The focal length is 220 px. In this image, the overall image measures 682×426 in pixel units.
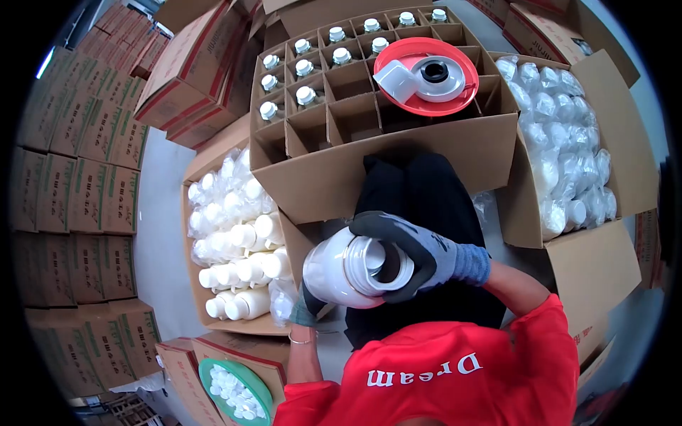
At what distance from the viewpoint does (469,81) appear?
34.6 cm

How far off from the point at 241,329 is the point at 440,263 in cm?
81.2

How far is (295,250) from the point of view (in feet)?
2.093

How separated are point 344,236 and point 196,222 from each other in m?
0.800

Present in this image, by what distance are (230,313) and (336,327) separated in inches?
16.22

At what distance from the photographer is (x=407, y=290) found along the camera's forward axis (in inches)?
9.41

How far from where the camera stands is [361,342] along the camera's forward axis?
0.425m

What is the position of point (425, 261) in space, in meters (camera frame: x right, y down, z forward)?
(0.099, 0.059, 0.239)

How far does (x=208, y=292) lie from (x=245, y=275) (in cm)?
31.0

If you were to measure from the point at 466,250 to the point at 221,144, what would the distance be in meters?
1.117

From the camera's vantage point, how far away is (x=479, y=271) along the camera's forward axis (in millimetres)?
241

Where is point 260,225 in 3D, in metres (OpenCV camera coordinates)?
(-0.271, 0.045, 0.687)

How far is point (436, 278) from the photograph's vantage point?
23.9 cm

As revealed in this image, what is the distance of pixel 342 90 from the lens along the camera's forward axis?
0.593 meters

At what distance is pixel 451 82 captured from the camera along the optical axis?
35.6 centimetres

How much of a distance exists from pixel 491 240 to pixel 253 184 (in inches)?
33.91

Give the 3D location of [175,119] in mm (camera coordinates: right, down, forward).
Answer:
(-948, -525, 880)

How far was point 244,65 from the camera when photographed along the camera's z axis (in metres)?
0.958
